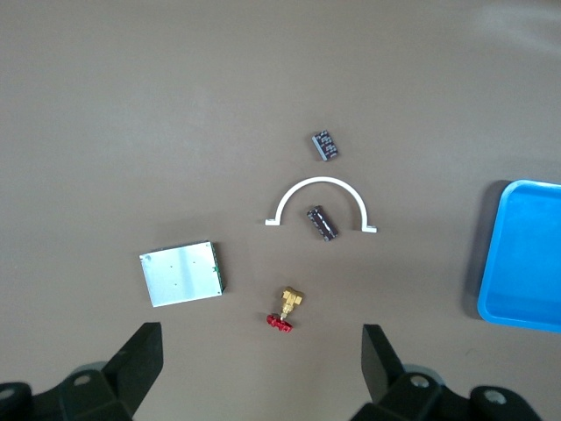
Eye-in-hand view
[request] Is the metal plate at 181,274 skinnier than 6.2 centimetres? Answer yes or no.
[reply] no
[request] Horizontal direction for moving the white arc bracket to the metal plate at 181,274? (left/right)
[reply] left
